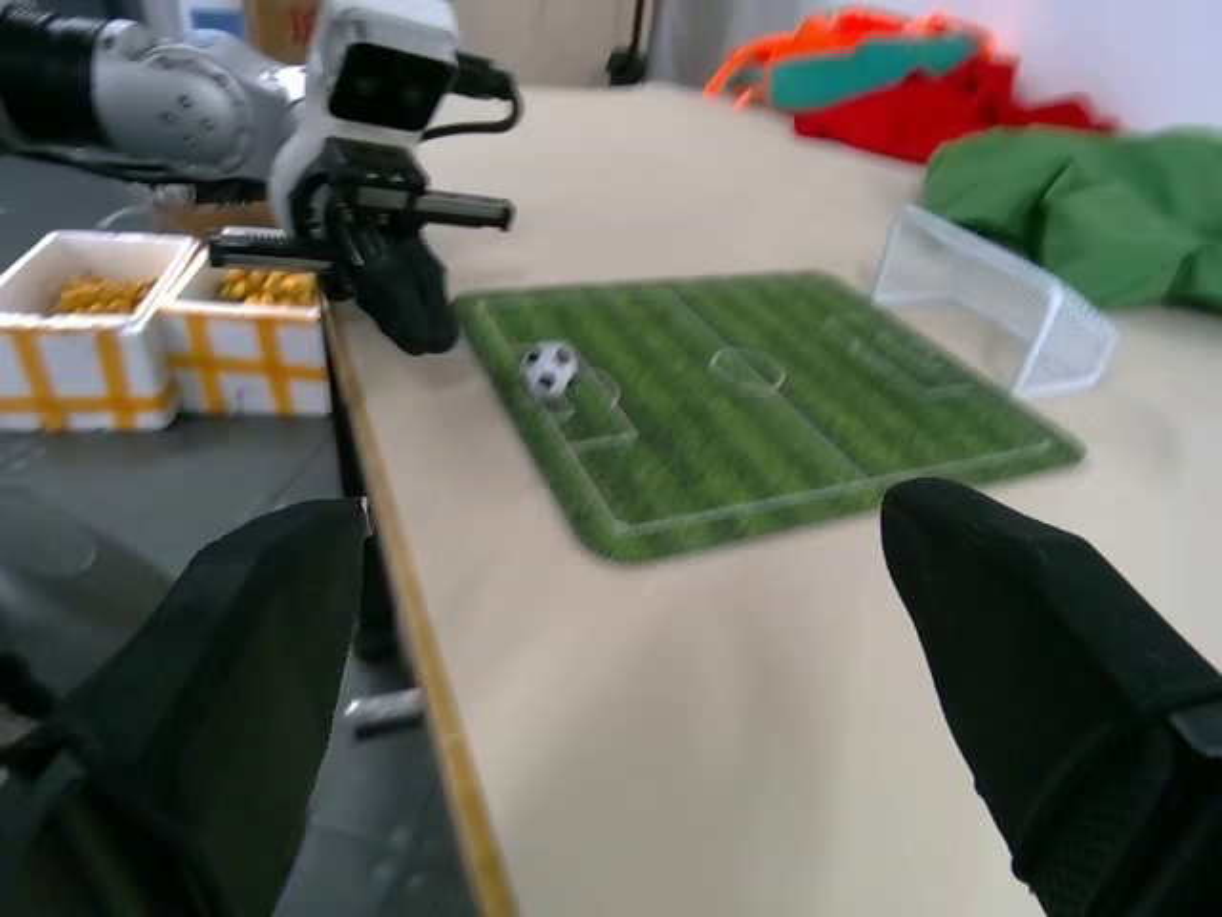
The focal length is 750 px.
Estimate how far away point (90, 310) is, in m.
1.361
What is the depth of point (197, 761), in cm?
5.9
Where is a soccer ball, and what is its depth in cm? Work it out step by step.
Position in the image: (548, 363)
Endpoints: (549, 342), (549, 398)
Span in pixels = 398 − 342 = 56 px
Actual span ≈ 2.4 cm
Depth = focal length × actual span / span in pixels = 750 × 2.4 / 56 = 32.1 cm
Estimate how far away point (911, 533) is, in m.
0.092
